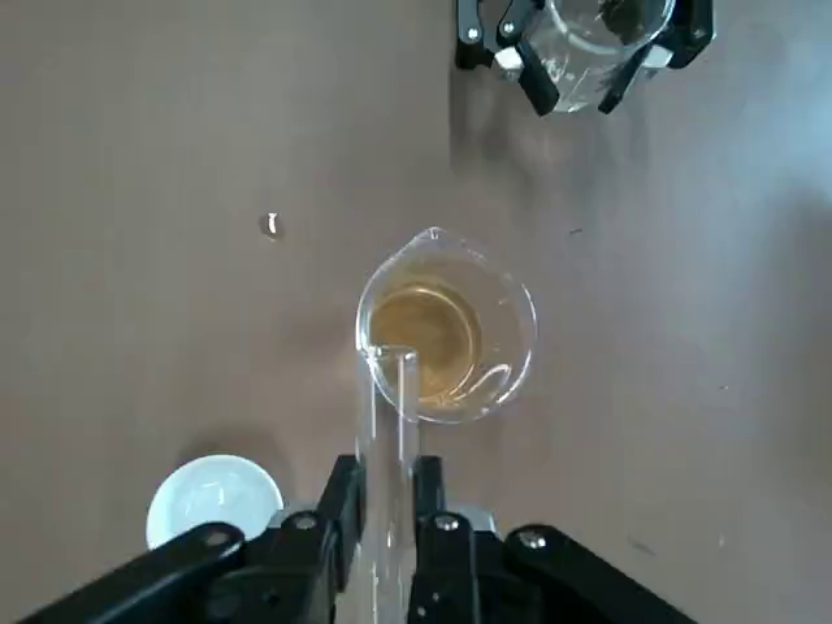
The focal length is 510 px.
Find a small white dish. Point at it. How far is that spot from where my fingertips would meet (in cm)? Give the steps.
Where the fingertips would meet: at (391, 482), depth: about 15.6 cm
Small white dish: at (217, 488), depth: about 26.0 cm
Ahead = object depth - fingertip depth = 26.0 - 15.6 = 10.4 cm
Right of the fingertips: about -9.6 cm
Down from the fingertips: about 3.7 cm
Distance = sqrt(ahead^2 + right^2 + down^2) = sqrt(10.4^2 + (-9.6)^2 + 3.7^2) = 14.6 cm
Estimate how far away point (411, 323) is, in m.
0.296
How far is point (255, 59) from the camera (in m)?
0.314
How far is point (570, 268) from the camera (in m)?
0.333
